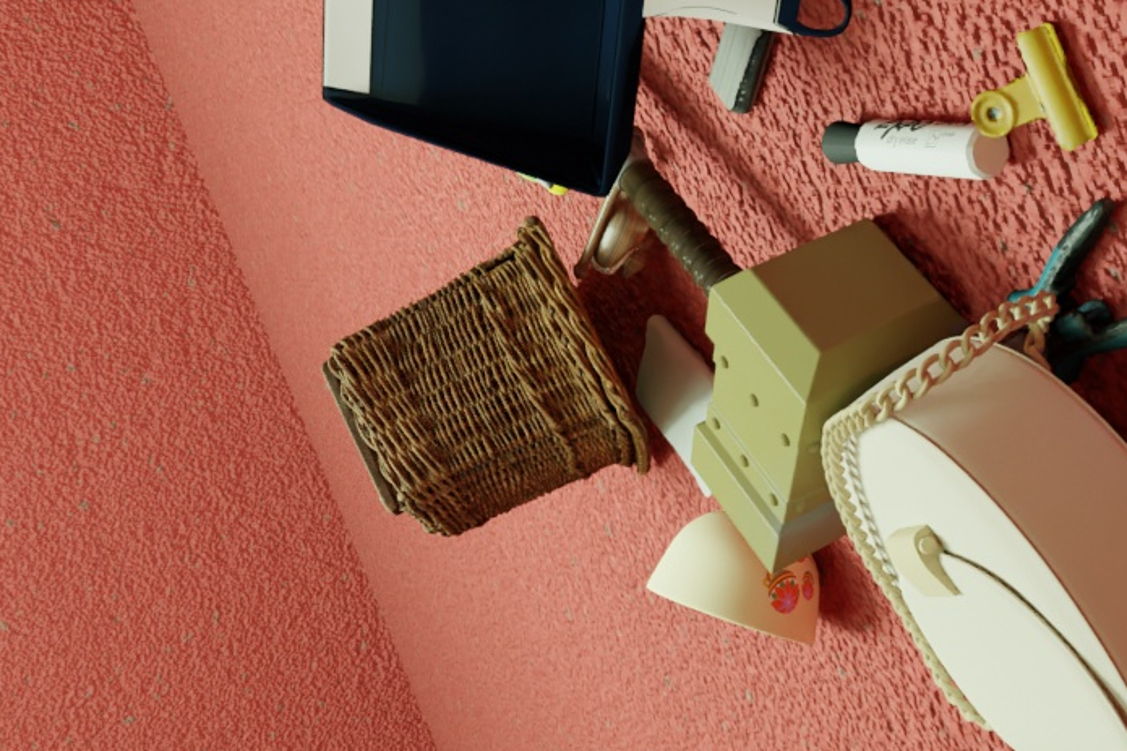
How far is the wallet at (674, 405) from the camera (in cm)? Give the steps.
Endpoints: (655, 314), (707, 495)
True span: about 13.2 cm
Span in pixels = sqrt((707 - 655)^2 + (495 - 314)^2) = 188 px
Focal length: about 1490 px
Depth = focal length * true span / span in pixels = 1490 * 13.2 / 188 = 104.6 cm
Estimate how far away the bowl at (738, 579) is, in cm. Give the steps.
Endpoints: (661, 556), (818, 623)
True span: about 11.5 cm
Span in pixels = sqrt((818 - 661)^2 + (623 - 556)^2) = 171 px
Depth = focal length * true span / span in pixels = 1490 * 11.5 / 171 = 100.2 cm
